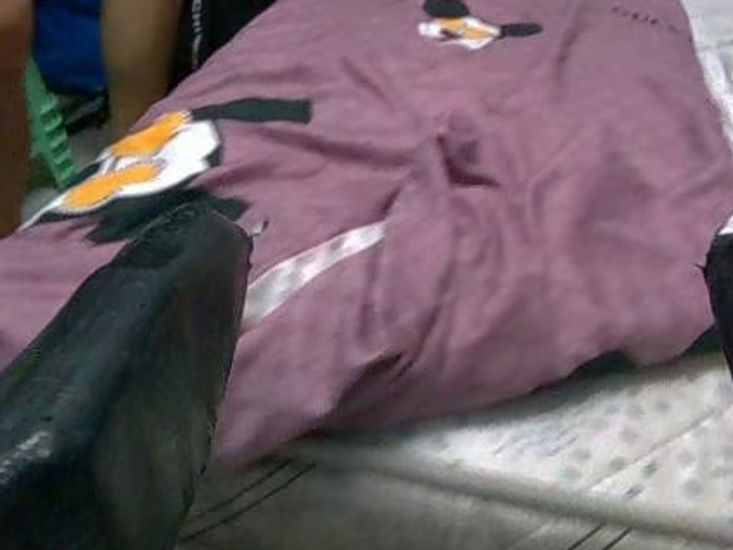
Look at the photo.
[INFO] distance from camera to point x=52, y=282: 37.6 centimeters
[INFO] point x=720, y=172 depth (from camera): 48.0 centimeters
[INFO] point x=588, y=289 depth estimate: 35.5 centimeters
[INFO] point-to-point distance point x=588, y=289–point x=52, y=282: 27.3 centimeters
